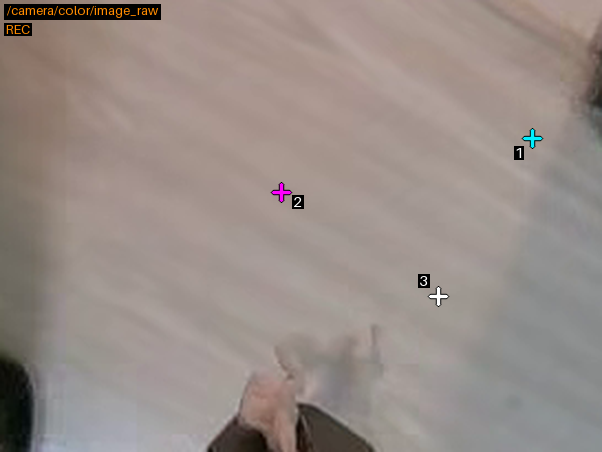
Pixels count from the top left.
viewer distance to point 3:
0.652 metres
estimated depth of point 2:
0.629 metres
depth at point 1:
0.675 metres
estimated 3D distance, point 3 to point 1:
0.135 metres
